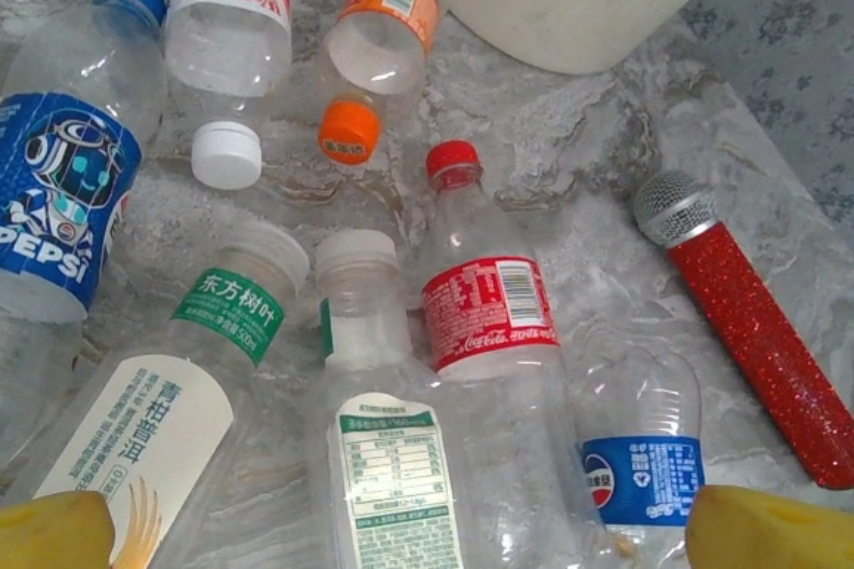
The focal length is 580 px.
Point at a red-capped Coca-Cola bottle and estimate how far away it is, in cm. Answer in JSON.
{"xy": [494, 340], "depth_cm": 26.4}
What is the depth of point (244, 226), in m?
0.301
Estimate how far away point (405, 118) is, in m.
0.365
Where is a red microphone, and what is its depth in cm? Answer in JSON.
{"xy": [674, 207], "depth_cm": 37.0}
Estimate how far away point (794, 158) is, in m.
0.584
